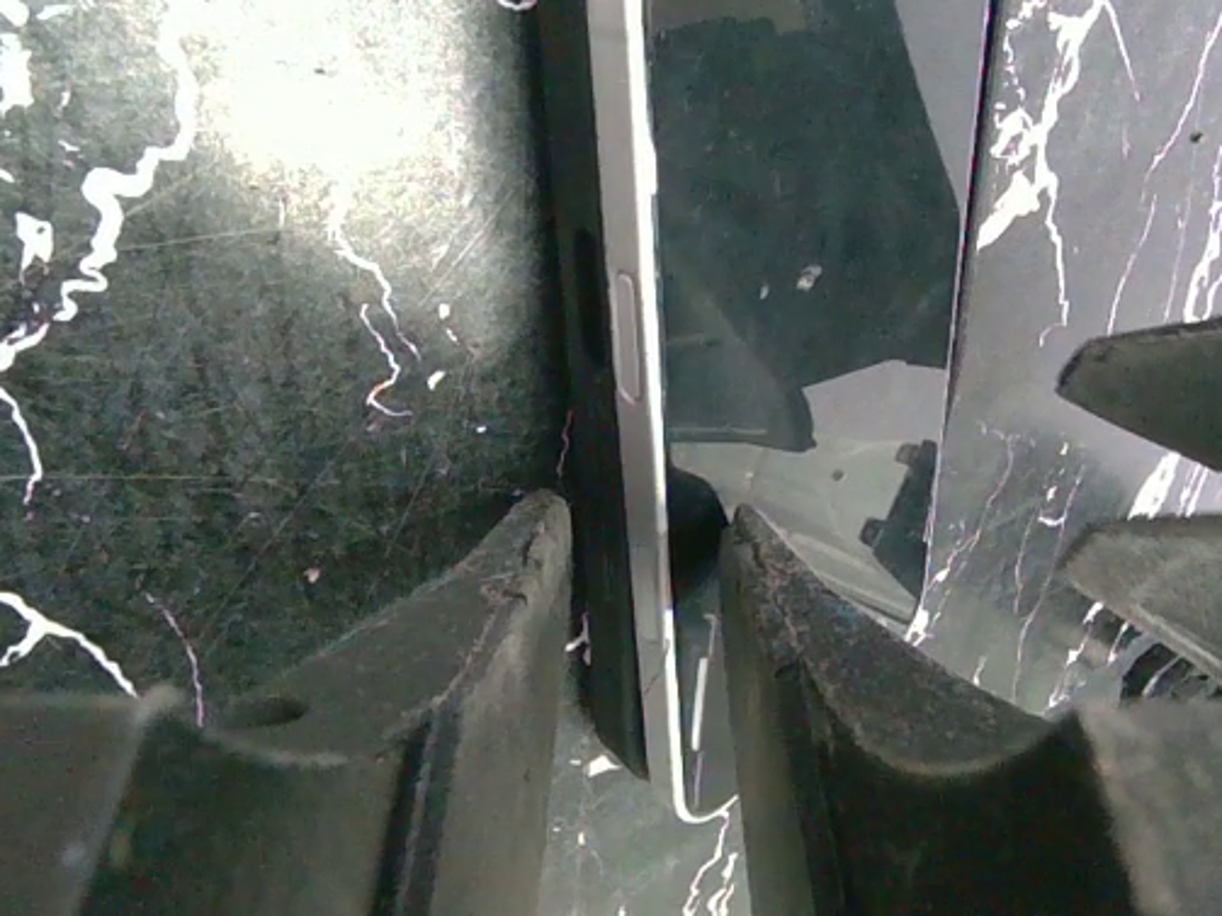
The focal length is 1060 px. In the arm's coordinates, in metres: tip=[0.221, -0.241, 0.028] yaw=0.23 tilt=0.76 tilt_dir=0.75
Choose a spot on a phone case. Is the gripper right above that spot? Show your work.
Phone case: pixel (601, 509)
Going straight down, the gripper lands at: (639, 521)
Gap right in the image ≈ -0.004 m
Gap up in the image ≈ 0.002 m
Image right, in the arm's axes = (cos(yaw), sin(yaw)) = (cos(0.23), sin(0.23)) = (0.974, 0.228)
Image up, in the arm's axes = (-sin(yaw), cos(yaw)) = (-0.228, 0.974)
Move = gap right × image right + gap up × image up = -0.004 × (0.974, 0.228) + 0.002 × (-0.228, 0.974) = (-0.004, 0.001) m
Goal = tip + move = (0.221, -0.241) + (-0.004, 0.001) = (0.217, -0.240) m
Distance to move = √((-0.004)² + 0.001²) = 0.004 m
Lined up (within 0.02 m)? 0.004 < 0.02, so yes
